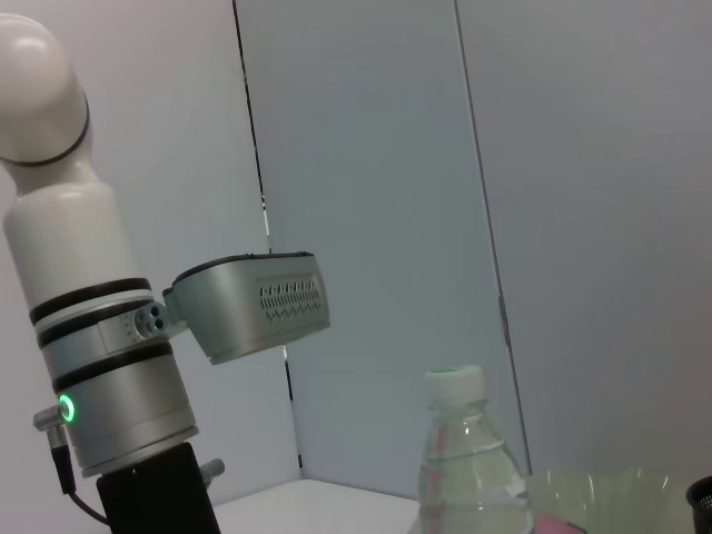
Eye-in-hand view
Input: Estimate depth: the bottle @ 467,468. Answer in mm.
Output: ~346 mm
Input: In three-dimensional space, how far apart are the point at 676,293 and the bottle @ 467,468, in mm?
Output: ~258 mm
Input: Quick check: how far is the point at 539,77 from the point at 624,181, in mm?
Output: ~123 mm
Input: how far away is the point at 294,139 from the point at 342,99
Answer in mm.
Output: ~113 mm
